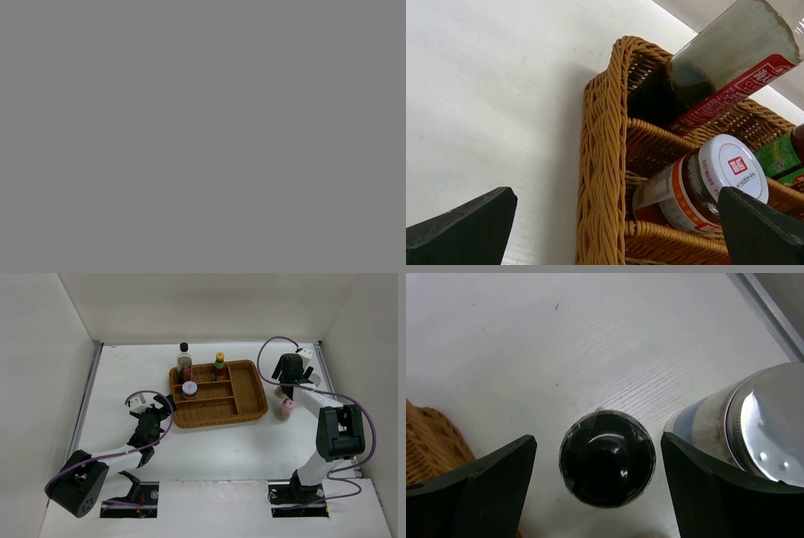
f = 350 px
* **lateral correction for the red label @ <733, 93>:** Right.
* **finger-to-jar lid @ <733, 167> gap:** 4.9 inches.
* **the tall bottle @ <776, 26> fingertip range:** 6.5 inches.
